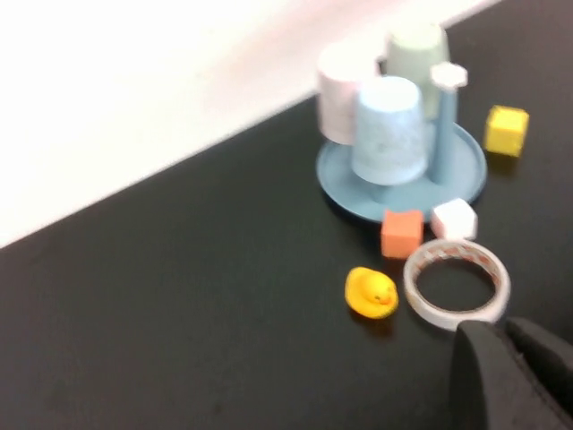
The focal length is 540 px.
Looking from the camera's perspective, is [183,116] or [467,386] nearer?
[467,386]

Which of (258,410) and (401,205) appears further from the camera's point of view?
(401,205)

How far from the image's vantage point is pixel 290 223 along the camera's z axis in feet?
1.984

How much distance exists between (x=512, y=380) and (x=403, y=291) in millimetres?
454

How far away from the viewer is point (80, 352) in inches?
20.46

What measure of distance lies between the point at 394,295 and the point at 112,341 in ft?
0.893

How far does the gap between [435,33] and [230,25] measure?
233 millimetres

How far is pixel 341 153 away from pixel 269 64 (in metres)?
0.152

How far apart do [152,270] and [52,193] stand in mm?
152

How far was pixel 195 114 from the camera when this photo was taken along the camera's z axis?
2.206 feet

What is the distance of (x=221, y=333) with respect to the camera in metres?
0.517

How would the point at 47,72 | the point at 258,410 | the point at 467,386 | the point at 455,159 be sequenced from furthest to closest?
1. the point at 455,159
2. the point at 47,72
3. the point at 258,410
4. the point at 467,386

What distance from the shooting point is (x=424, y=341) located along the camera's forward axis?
0.491 m

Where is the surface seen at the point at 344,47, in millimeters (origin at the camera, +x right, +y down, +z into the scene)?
(58, -181, 575)

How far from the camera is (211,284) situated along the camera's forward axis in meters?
0.559

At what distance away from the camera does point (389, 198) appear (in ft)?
1.996

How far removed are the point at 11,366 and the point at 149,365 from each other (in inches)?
5.30

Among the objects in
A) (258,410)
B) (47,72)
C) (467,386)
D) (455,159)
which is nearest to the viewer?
(467,386)

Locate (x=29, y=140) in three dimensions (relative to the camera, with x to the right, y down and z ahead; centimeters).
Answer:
(-26.9, -8.3, 57.0)

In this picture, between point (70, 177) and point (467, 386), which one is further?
point (70, 177)

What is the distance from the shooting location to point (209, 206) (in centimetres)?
63.6

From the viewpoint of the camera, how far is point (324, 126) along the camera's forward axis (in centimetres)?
60.6

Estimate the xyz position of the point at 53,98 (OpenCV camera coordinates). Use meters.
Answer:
(-0.241, -0.124, 0.561)
